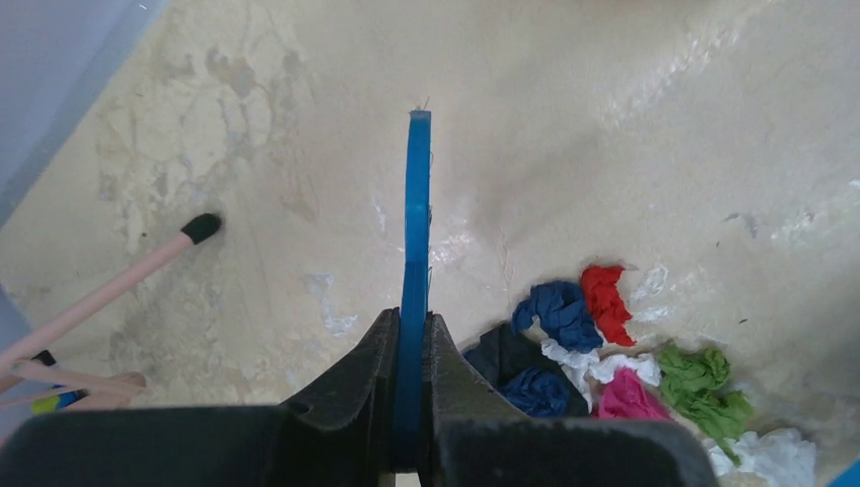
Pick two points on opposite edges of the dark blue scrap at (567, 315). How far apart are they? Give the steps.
True size ≈ 4.8 cm
Edges: (523, 300), (594, 324)
Size in the image = √((594 - 523)² + (324 - 300)²) = 75 px
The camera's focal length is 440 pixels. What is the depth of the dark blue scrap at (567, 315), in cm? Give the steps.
Distance from the camera = focal length · true size / size in the image = 440 · 4.8 / 75 = 28.2 cm
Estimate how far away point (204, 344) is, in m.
0.409
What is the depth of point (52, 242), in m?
0.441
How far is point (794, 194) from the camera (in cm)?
24.3
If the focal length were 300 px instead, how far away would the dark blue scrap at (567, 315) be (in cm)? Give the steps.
Distance from the camera = focal length · true size / size in the image = 300 · 4.8 / 75 = 19.2 cm
